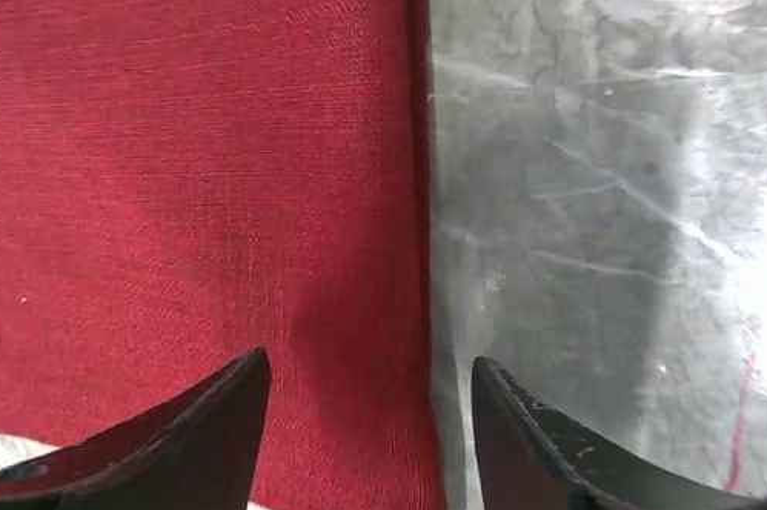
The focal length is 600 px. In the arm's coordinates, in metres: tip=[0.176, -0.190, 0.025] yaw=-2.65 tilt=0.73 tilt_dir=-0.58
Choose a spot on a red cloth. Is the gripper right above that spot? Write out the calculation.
Red cloth: at (165, 146)
Going straight down, the gripper lands at: (381, 359)
Offset right in the image: about -0.066 m
Offset up in the image: about 0.052 m
Image right, in the arm's axes = (cos(yaw), sin(yaw)) = (cos(-2.65), sin(-2.65)) = (-0.882, -0.472)
Image up, in the arm's axes = (-sin(yaw), cos(yaw)) = (0.472, -0.882)
Move = offset right * image right + offset up * image up = -0.066 * (-0.882, -0.472) + 0.052 * (0.472, -0.882) = (0.083, -0.015) m
Goal = tip + move = (0.176, -0.190) + (0.083, -0.015) = (0.259, -0.205) m
Length of the move = sqrt(0.083^2 + (-0.015)^2) = 0.084 m
Lined up (within 0.02 m)? 0.084 >= 0.02, so no
